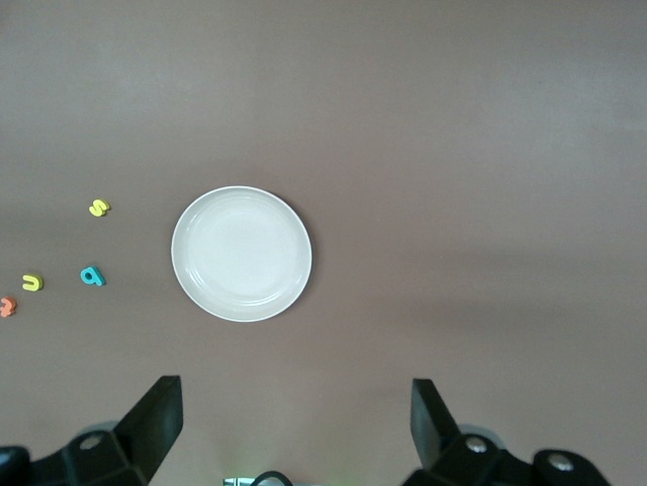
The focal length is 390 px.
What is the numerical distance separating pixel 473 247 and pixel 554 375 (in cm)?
25.0

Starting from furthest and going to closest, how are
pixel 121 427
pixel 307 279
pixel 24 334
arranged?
pixel 24 334 → pixel 307 279 → pixel 121 427

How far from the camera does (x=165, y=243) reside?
22.77 inches

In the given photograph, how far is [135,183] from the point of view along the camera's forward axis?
21.97 inches

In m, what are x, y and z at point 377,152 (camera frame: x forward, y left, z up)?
(0.538, -0.071, 0.127)

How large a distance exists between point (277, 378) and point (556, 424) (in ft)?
1.500

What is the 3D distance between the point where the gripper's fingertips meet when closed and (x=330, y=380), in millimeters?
485

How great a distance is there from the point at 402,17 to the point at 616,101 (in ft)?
0.998

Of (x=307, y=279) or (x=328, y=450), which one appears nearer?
(x=307, y=279)

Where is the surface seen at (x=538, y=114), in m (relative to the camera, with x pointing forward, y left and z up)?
(0.520, -0.285, 0.174)

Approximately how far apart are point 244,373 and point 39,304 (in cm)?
33.7

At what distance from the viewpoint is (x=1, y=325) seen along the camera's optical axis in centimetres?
61.7

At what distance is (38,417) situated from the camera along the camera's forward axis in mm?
656

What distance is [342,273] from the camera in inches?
22.84

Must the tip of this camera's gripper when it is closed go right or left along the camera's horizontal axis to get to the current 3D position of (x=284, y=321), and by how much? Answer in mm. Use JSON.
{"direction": "left", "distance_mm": 53}

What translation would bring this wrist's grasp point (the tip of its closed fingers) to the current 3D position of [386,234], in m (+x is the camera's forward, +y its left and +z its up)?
(0.401, -0.098, 0.074)

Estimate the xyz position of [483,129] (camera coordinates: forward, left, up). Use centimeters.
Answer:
(52.7, -21.3, 15.6)

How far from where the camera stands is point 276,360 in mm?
618

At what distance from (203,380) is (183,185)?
0.312 m

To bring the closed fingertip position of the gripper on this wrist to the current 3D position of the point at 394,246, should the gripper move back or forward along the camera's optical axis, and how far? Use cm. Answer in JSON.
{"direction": "forward", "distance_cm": 40.5}

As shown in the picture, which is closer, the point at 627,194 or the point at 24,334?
the point at 627,194

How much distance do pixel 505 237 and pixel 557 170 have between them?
11.3 cm

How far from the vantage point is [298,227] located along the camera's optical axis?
54.8 centimetres

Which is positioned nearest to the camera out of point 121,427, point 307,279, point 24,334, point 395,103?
point 121,427

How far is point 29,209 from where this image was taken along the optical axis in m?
0.571

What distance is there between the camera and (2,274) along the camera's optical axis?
597 mm
